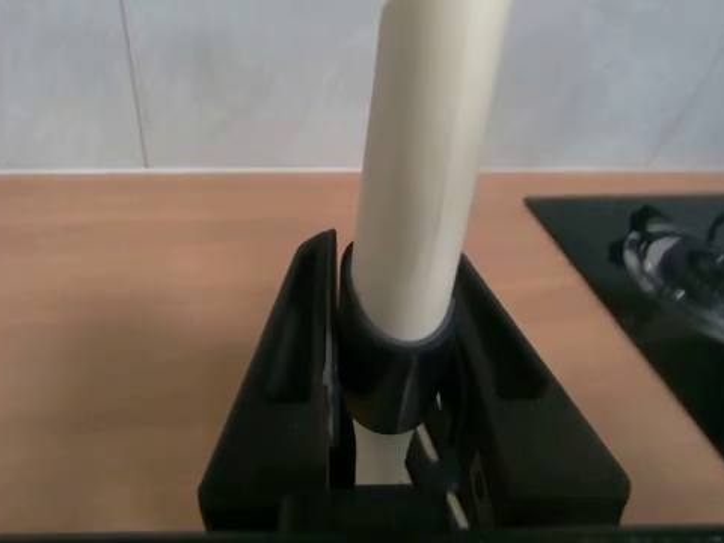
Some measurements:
estimated depth of the point at (558, 228): 61.6 centimeters
estimated depth of the point at (166, 86): 49.1 centimeters
estimated depth of the point at (507, 228): 59.4 centimeters
estimated depth of the point at (44, 254): 40.4 centimeters
estimated depth of the point at (584, 139): 70.2 centimeters
estimated depth of the point at (551, 160): 71.5 centimeters
distance from camera to the point at (629, 450): 40.9 centimeters
3D dist the point at (584, 139) to the point at (507, 228): 22.2 centimeters
